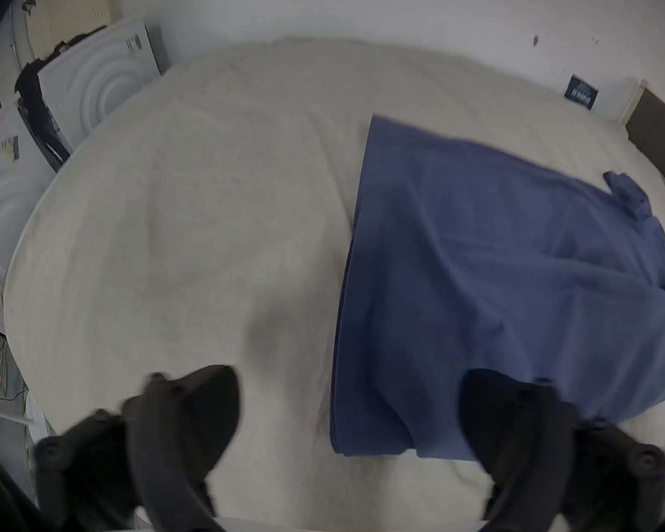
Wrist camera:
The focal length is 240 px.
please estimate depth for the point at (505,141)
253 mm
What's the distance from my viewpoint to the point at (143,322)?
161 mm
From the camera, how far is the point at (553,226)?
178 mm
Work out how far the point at (412,123) is from the camera's viewpoint.
264 mm
The point at (434,62) vs the point at (280,239): how much deeper into the scene is the first?
260 mm
